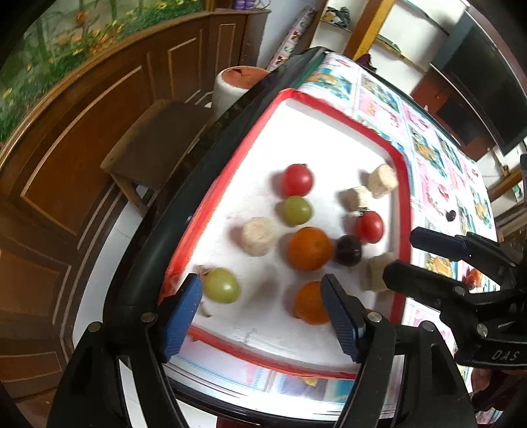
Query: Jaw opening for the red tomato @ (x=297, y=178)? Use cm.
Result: 2.9 centimetres
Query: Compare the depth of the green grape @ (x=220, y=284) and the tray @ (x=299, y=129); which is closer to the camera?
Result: the green grape
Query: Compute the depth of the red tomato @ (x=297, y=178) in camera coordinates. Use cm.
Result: 17.4 centimetres
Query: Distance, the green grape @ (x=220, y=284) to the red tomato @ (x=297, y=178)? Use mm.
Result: 109 millimetres
